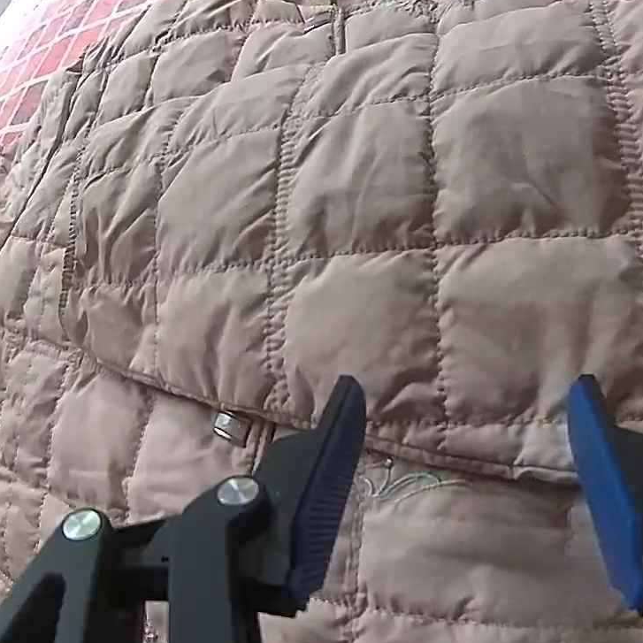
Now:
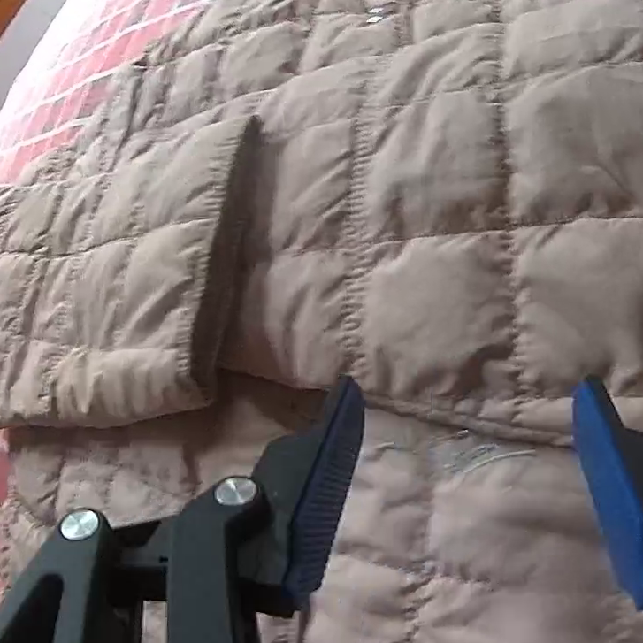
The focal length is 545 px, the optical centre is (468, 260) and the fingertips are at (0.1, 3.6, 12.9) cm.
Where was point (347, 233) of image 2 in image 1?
[269, 249]
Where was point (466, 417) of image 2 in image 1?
[390, 443]
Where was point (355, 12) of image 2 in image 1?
[290, 21]
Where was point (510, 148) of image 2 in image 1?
[438, 163]
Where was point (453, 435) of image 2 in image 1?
[379, 463]
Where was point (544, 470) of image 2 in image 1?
[474, 500]
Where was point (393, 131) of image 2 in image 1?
[318, 142]
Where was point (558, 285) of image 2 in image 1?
[484, 306]
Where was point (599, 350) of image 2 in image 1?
[526, 374]
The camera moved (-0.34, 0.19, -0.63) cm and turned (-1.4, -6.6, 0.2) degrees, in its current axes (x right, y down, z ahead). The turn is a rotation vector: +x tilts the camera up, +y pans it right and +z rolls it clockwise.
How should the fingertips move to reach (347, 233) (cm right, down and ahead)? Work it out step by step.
In image 1: (269, 249)
Lens distortion: too large to triangulate
Depth by eye ≈ 17.5 cm
Right of the camera = (x - centre x) * depth / focal length = (347 - 468) * 17.5 / 545 = -3.9 cm
Down from the camera = (y - centre y) * depth / focal length = (233 - 260) * 17.5 / 545 = -0.9 cm
Offset = (right, down, depth) - fingertips = (-3.9, -0.9, 17.5) - (0.1, 3.6, 12.9) = (-4.0, -4.5, 4.6) cm
Between the fingers? no
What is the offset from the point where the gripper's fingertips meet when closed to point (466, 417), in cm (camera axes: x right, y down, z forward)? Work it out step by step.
In image 1: (390, 443)
Lens distortion: too large to triangulate
Depth by eye ≈ 14.9 cm
Right of the camera = (x - centre x) * depth / focal length = (466 - 468) * 14.9 / 545 = -0.1 cm
Down from the camera = (y - centre y) * depth / focal length = (417 - 260) * 14.9 / 545 = 4.3 cm
Offset = (right, down, depth) - fingertips = (-0.1, 4.3, 14.9) - (0.1, 3.6, 12.9) = (-0.2, 0.7, 2.0) cm
Between the fingers? no
